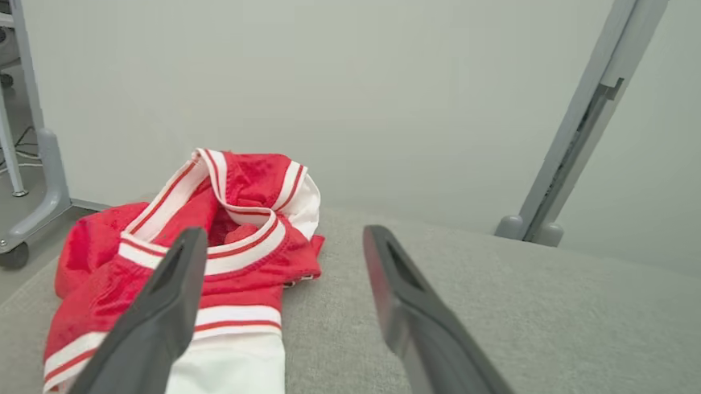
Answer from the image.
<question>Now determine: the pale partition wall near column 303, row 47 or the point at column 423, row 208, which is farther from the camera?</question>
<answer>That would be the point at column 423, row 208.</answer>
